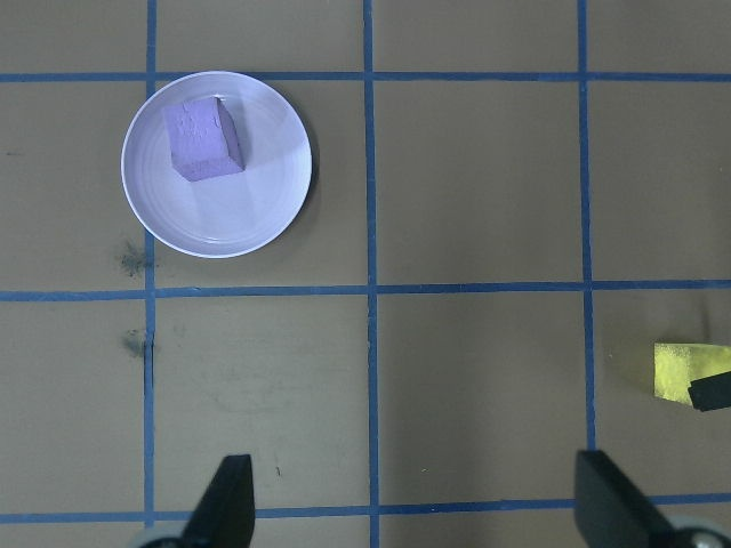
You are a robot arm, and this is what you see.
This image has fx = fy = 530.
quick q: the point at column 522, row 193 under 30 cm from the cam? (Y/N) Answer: N
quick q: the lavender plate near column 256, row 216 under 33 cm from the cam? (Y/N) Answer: N
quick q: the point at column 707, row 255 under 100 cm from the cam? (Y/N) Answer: Y
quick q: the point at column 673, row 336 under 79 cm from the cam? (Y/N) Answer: Y
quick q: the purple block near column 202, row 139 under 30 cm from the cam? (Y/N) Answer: N
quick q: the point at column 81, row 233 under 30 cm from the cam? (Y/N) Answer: N
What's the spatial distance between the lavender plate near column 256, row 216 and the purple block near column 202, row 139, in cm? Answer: roughly 9.8 cm
